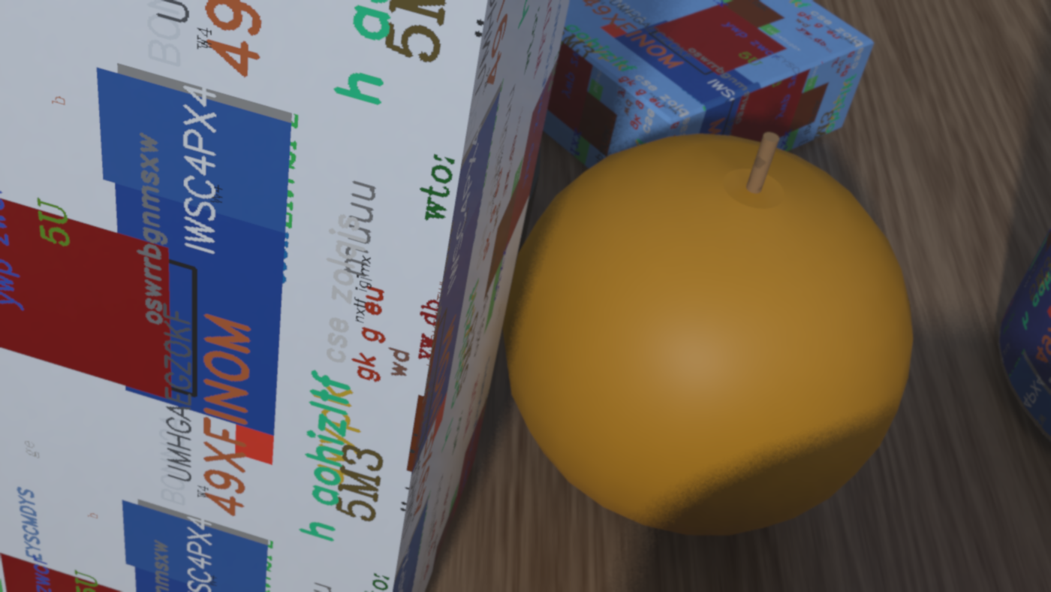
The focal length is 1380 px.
Which is closest to the camera between the spot at (707, 99) and the spot at (612, 254)? That's the spot at (612, 254).
Which is closest to the camera between the spot at (809, 410) and the spot at (984, 427)? That's the spot at (809, 410).
In this picture, how far from the camera is the spot at (47, 507)? Round it. Estimated at 19 centimetres.
Looking at this photo, what's the depth of the spot at (4, 474)? Round it. Its depth is about 19 centimetres.
If I drew a straight line from the spot at (848, 321) to the spot at (984, 427), how long would it be? Round it. Looks like 9 centimetres.
Along the viewing direction, how far away is the spot at (848, 321)? Round it. That's 21 centimetres.
Roughly how far is the spot at (809, 410) from the spot at (47, 507) in the actual scene? Round it. Somewhere around 11 centimetres.
